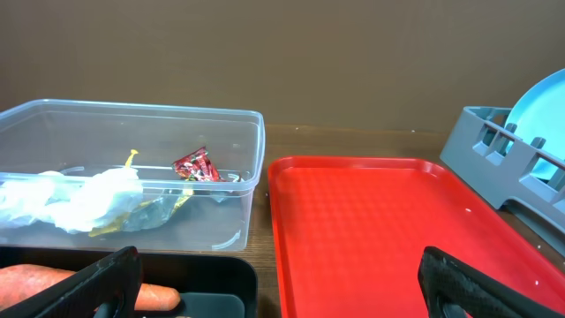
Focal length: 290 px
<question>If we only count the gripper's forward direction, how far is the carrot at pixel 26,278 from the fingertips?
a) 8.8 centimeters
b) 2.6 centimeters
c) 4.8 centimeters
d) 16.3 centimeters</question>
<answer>a)</answer>
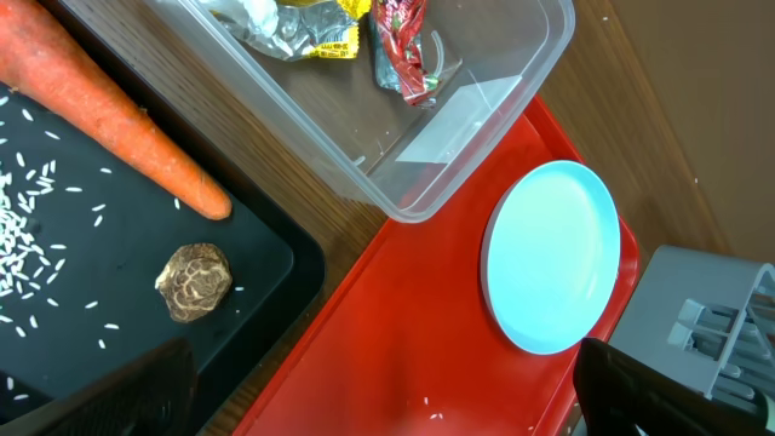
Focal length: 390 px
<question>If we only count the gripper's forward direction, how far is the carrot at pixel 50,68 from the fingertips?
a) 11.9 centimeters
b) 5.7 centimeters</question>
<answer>a)</answer>
